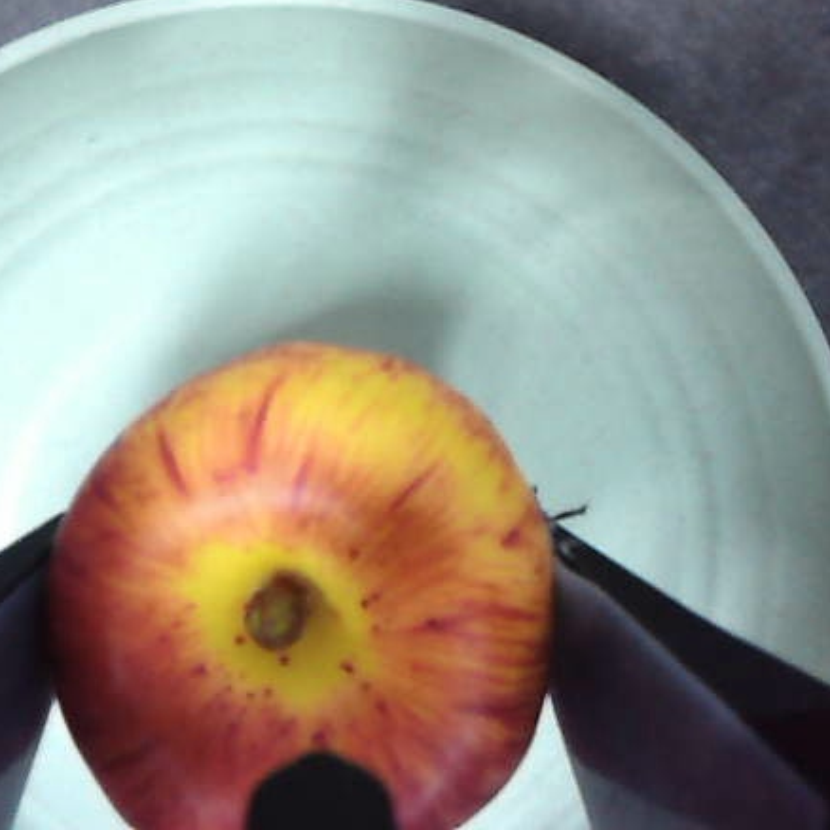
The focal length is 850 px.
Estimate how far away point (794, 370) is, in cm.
15.4
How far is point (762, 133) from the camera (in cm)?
16.7
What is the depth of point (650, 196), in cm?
15.3
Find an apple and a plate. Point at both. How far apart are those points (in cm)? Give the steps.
Apple: pixel (302, 622), depth: about 9.9 cm
Plate: pixel (254, 205), depth: about 16.2 cm
Difference in the image plane: about 6.2 cm
Depth difference = 16.2 - 9.9 = 6.3 cm
Total distance = sqrt(difference in the image plane^2 + depth difference^2) = sqrt(6.2^2 + 6.3^2) = 8.8 cm
